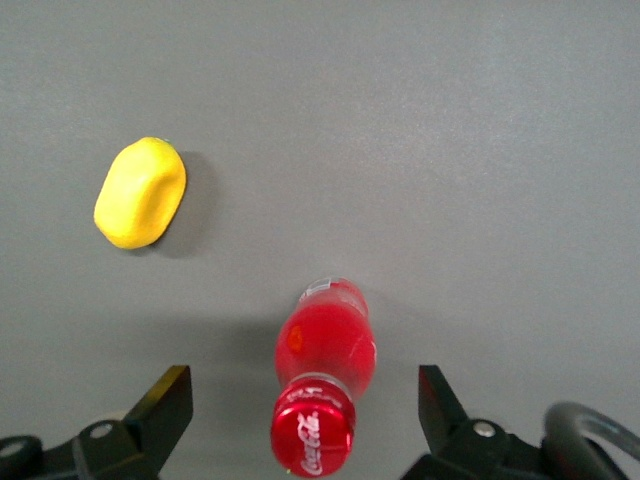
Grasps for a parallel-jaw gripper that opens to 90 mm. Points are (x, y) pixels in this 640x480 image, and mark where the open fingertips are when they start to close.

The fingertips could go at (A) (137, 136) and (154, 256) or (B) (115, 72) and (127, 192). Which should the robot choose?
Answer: A

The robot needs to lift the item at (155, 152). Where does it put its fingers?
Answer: [[103, 164], [193, 226]]

